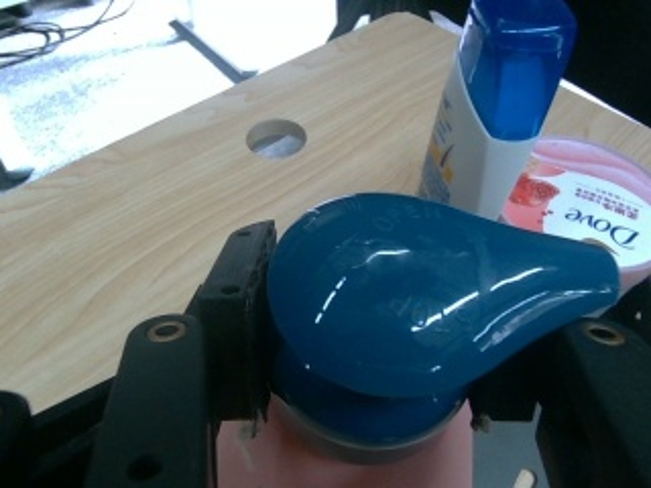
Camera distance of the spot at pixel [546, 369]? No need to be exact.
8 cm
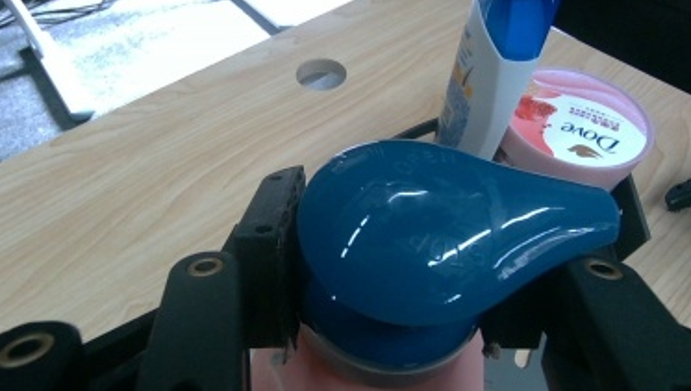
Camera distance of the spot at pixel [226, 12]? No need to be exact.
153 cm
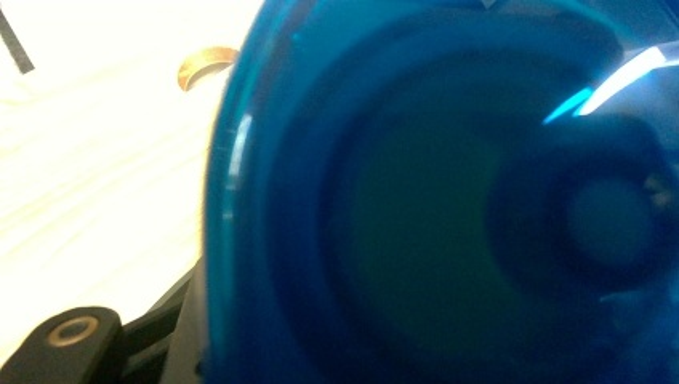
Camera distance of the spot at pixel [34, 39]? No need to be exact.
26 cm
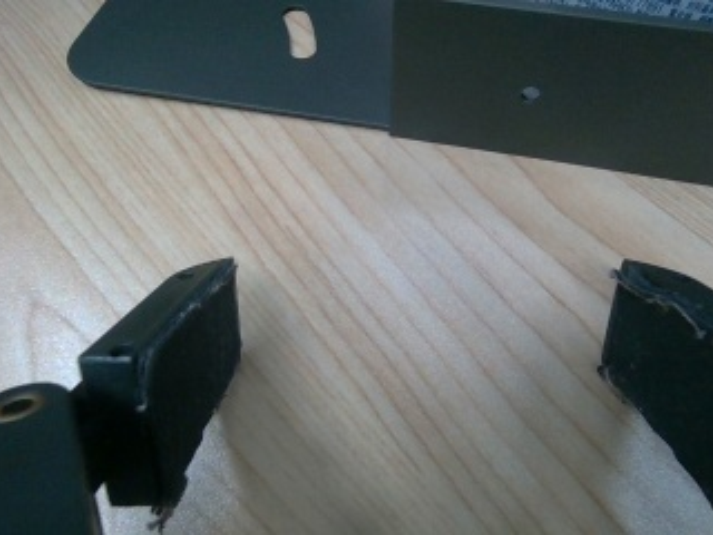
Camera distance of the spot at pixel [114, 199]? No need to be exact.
12 cm
